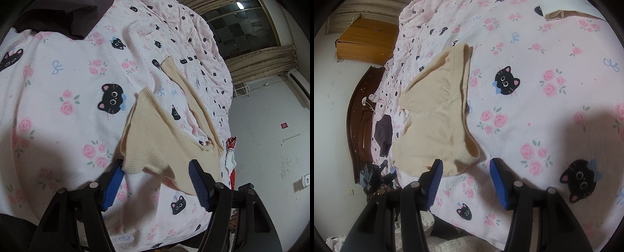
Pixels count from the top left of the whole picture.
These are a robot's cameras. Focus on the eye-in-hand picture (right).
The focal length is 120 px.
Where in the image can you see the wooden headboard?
(358, 120)

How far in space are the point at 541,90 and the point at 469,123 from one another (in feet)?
0.30

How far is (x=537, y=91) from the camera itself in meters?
0.09

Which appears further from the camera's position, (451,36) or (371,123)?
(371,123)

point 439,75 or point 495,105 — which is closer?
point 495,105

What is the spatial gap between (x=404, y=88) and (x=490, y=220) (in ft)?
1.89

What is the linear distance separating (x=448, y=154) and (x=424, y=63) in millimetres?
296

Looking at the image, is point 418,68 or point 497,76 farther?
point 418,68

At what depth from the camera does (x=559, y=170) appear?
0.06 meters

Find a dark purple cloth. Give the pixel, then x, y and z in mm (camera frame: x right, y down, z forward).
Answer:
(383, 132), at (-448, 5, 542)

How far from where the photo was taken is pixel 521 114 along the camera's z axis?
0.314ft

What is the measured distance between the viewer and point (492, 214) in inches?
4.28

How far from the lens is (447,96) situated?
18.4 cm

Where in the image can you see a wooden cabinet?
[366,42]

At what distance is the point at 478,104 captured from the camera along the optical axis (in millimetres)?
138

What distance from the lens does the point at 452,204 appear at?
0.16 metres

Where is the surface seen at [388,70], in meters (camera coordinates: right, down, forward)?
(-0.988, -0.771, 1.141)

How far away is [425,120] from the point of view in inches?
8.68

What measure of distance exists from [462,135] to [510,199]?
0.313ft

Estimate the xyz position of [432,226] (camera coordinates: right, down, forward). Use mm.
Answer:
(-115, 327, 304)
